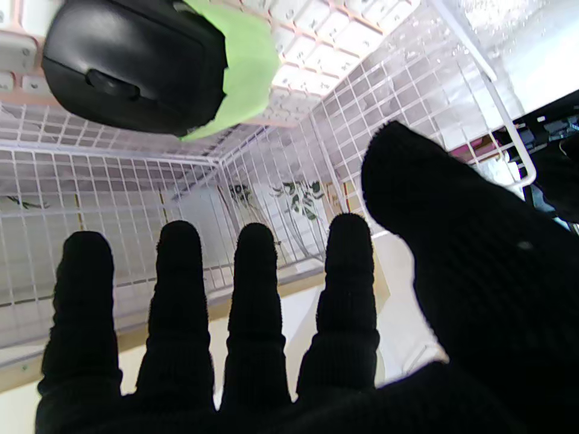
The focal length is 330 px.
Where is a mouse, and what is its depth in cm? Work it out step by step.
Pixel: (136, 64)
Opposite edges: (41, 60), (224, 71)
Size in pixels = √((224 - 41)² + (71 - 60)²) = 183 px
Real size ≈ 6.6 cm
Distance from the camera = focal length × real size / size in pixels = 330 × 6.6 / 183 = 11.9 cm
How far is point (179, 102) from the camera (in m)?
0.14
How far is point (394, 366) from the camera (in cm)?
65.6
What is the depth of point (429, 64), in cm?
34.6
